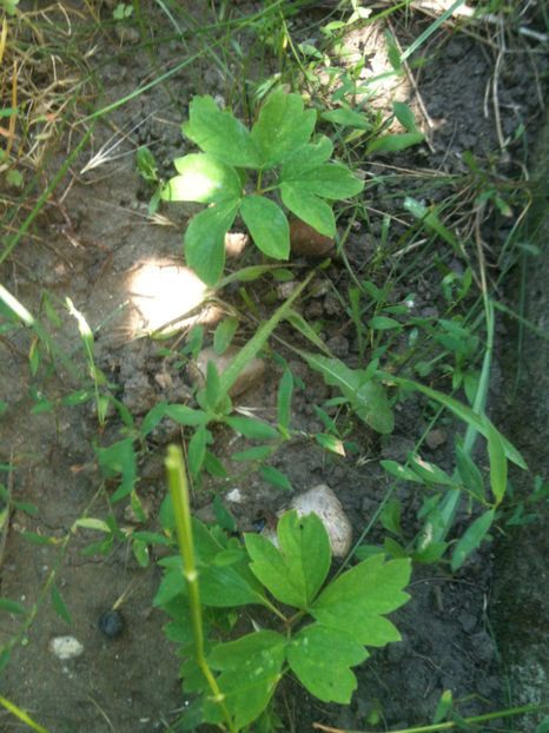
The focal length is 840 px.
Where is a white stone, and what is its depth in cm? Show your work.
Location: (325, 514)
Edges: (291, 504), (351, 530)
Apparent size = √((351 − 291)² + (530 − 504)²) = 65 px
Physical size ≈ 3.2 cm
Distance from the camera = focal length × physical size ÷ apparent size = 840 × 3.2 ÷ 65 = 41.4 cm
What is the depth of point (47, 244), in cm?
46.4
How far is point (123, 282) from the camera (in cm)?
46.3
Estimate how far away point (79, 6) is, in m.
0.501
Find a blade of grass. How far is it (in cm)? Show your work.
Location: (259, 338)
Edges: (220, 389), (319, 265)
Apparent size = √((319 − 220)² + (389 − 265)²) = 159 px
Physical size ≈ 7.9 cm
Distance from the camera = focal length × physical size ÷ apparent size = 840 × 7.9 ÷ 159 = 41.7 cm
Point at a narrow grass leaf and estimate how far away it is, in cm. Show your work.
Location: (462, 415)
Edges: (388, 374), (526, 464)
Apparent size = √((526 − 388)² + (464 − 374)²) = 165 px
Physical size ≈ 8.1 cm
Distance from the camera = focal length × physical size ÷ apparent size = 840 × 8.1 ÷ 165 = 41.2 cm
